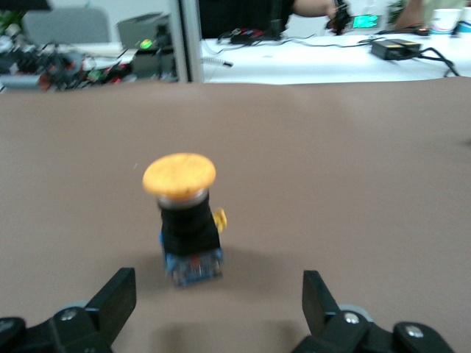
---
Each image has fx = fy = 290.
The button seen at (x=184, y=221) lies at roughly 159mm from the camera.
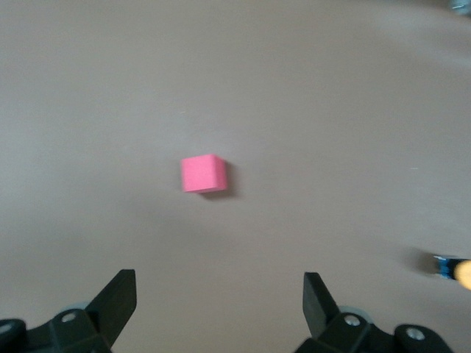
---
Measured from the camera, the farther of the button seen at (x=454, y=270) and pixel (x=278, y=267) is pixel (x=278, y=267).
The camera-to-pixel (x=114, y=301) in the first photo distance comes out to 124mm.
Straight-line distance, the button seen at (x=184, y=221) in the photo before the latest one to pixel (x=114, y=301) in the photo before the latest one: 52mm.
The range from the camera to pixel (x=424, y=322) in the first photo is 151mm.
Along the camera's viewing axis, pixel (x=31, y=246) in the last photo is 659mm out.
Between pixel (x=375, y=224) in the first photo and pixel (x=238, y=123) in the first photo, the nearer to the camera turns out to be pixel (x=375, y=224) in the first photo.
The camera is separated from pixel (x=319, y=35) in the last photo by 520mm.
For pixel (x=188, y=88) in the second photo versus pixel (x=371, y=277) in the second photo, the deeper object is pixel (x=188, y=88) in the second photo.
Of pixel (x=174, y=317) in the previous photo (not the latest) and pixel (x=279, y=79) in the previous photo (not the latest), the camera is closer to pixel (x=174, y=317) in the previous photo (not the latest).
